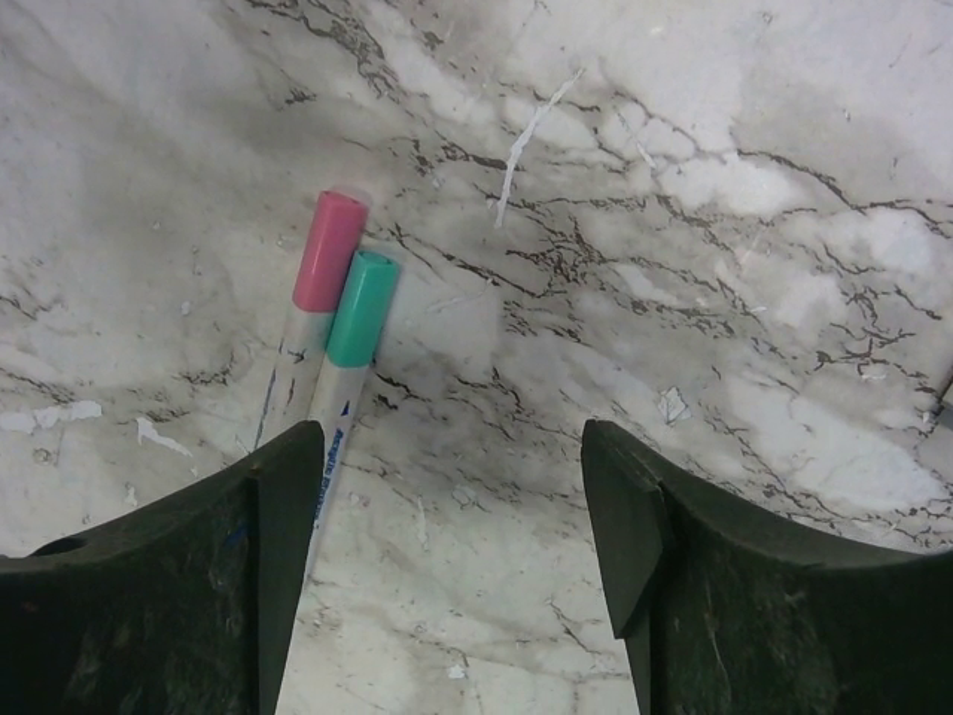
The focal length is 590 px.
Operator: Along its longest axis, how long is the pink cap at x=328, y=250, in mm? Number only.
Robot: 31
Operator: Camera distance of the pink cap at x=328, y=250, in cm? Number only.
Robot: 15.1
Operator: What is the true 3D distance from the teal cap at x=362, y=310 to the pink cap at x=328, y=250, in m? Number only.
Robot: 0.018
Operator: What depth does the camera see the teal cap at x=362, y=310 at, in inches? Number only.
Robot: 6.2
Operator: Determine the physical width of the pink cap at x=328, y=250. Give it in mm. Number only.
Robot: 12
